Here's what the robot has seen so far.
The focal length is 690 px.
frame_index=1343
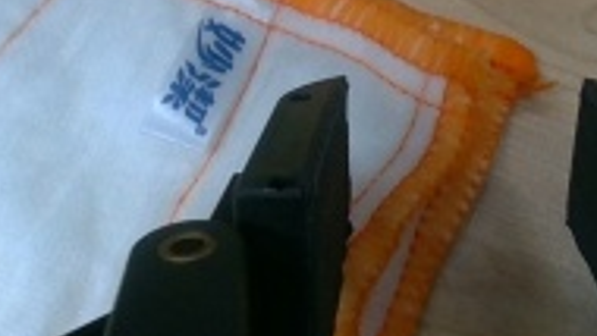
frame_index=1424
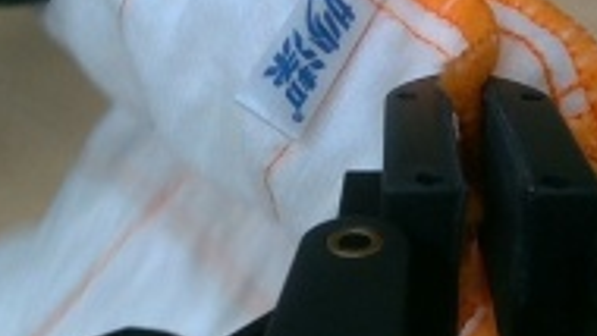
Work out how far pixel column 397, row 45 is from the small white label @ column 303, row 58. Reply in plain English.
Straight-line distance, pixel column 397, row 45 to the small white label @ column 303, row 58: 14 mm.
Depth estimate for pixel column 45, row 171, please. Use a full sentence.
From where the picture was taken, pixel column 45, row 171 is about 211 mm away.
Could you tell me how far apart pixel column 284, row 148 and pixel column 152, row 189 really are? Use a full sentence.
Pixel column 284, row 148 and pixel column 152, row 189 sit about 94 mm from each other.
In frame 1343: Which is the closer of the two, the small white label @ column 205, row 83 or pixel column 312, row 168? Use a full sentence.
Looking at the small white label @ column 205, row 83 and pixel column 312, row 168, what sits nearer the lens is pixel column 312, row 168.
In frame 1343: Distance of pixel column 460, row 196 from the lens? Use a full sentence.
Along the camera's viewing axis, pixel column 460, row 196 is 122 mm out.
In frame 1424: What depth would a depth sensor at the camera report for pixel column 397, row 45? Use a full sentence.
The estimated depth of pixel column 397, row 45 from the camera is 98 mm.
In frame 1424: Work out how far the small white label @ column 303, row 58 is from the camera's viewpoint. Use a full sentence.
The picture puts the small white label @ column 303, row 58 at a depth of 102 mm.
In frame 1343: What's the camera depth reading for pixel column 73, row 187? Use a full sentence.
Along the camera's viewing axis, pixel column 73, row 187 is 130 mm out.
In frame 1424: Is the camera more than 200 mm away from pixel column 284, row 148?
No
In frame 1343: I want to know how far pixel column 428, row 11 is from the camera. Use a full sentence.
Looking through the camera, pixel column 428, row 11 is about 137 mm away.
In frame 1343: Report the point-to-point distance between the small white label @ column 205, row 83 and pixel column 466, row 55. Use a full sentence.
Measured point to point, the small white label @ column 205, row 83 and pixel column 466, row 55 are 49 mm apart.
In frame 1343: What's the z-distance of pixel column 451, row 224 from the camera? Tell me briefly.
Pixel column 451, row 224 sits 121 mm from the camera.
